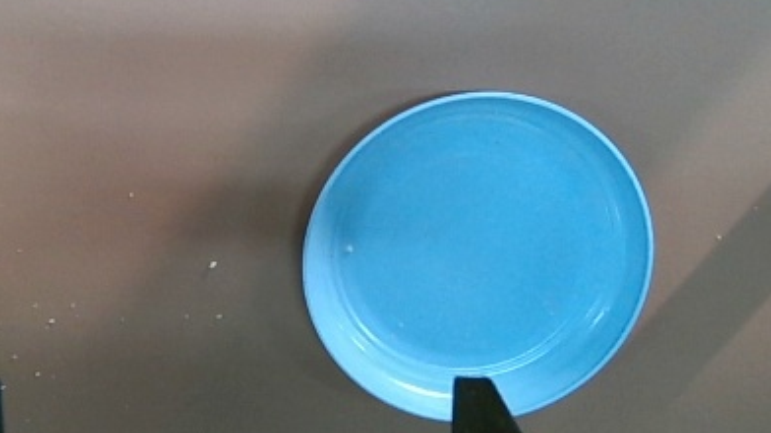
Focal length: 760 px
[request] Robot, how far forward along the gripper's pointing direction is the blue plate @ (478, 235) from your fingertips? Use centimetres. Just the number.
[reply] 28.2
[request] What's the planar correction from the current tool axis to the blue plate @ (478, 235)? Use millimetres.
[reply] right: 128 / down: 39
